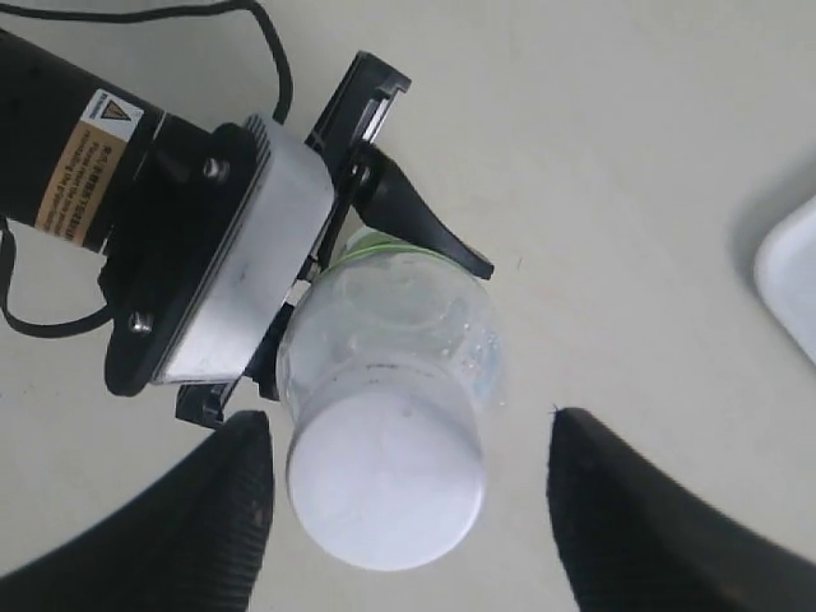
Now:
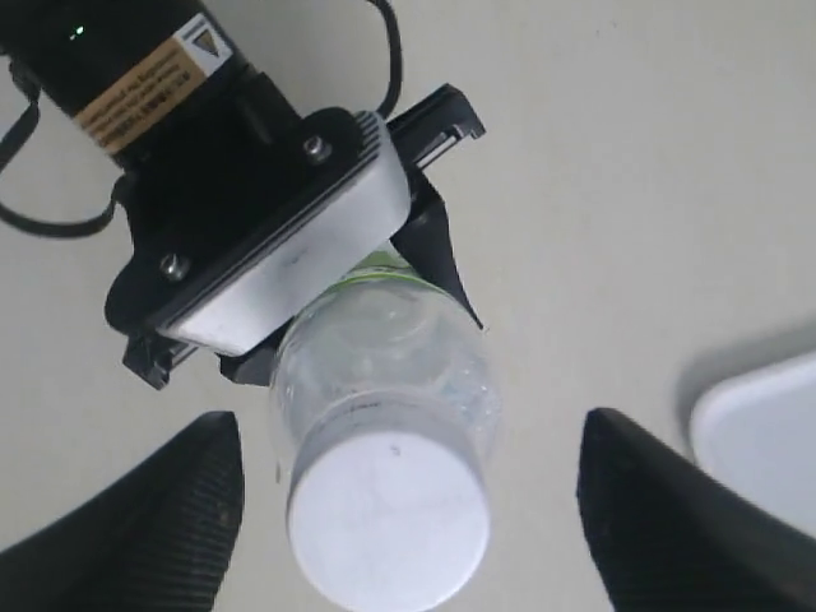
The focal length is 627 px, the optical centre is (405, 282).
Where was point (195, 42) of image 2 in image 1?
[104, 116]
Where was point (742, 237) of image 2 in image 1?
[743, 72]
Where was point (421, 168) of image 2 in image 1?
[369, 141]
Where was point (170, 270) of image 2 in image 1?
[137, 328]
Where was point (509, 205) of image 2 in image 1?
[492, 139]
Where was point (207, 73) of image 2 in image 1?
[125, 139]
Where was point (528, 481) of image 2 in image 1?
[611, 394]
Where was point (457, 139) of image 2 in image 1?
[388, 100]
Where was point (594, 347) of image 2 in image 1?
[629, 241]
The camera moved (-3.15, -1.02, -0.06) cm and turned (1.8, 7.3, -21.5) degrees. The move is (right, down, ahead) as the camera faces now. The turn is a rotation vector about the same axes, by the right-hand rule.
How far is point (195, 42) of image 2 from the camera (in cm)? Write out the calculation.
In image 1: (104, 116)
Lens distortion: small
Without the rotation = (104, 116) rotated by (-1.8, -7.3, 21.5) degrees = (90, 7)
Parallax in x = 90 - 195 = -105 px
Pixels from centre = 90 - 405 = -315 px
Depth = (focal length * move right - pixels from centre * move ahead) / parallax = (627 * (-3.15) - (-315) * (-0.06)) / (-105) = (-1975.05 - 18.9) / (-105) = -1993.95 / (-105) = 19.0 cm
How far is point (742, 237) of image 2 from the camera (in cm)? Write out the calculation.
In image 1: (743, 72)
Lens distortion: small
Without the rotation = (743, 72) rotated by (-1.8, -7.3, 21.5) degrees = (691, 220)
Parallax in x = 691 - 742 = -51 px
Pixels from centre = 691 - 405 = 286 px
Depth = (focal length * move right - pixels from centre * move ahead) / parallax = (627 * (-3.15) - 286 * (-0.06)) / (-51) = (-1975.05 - (-17.16)) / (-51) = -1957.89 / (-51) = 38.4 cm
